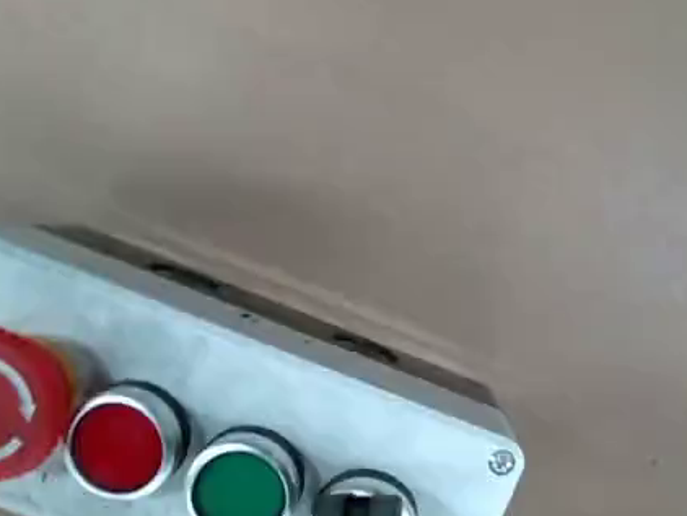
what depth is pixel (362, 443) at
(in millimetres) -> 166 millimetres
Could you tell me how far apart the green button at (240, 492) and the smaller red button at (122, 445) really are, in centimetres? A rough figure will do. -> 3 centimetres
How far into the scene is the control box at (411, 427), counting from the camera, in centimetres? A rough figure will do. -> 16 centimetres
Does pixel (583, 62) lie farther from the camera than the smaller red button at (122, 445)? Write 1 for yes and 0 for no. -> 1
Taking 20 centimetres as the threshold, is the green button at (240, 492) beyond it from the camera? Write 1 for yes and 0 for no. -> 0
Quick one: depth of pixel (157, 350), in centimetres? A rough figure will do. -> 17 centimetres
